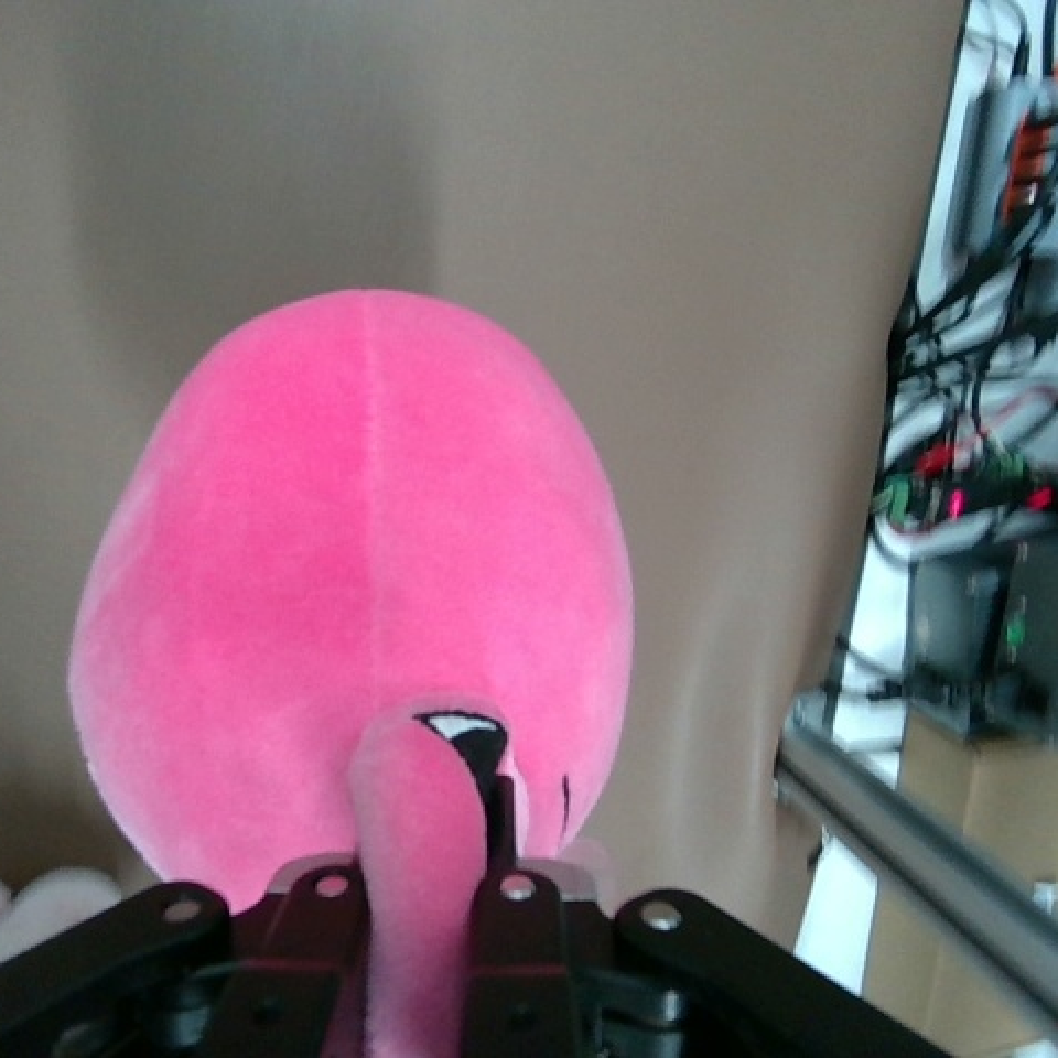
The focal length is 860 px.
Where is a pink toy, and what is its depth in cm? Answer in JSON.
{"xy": [360, 563], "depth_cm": 15.9}
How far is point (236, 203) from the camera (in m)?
0.41
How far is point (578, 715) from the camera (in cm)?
16.8
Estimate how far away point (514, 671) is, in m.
0.16
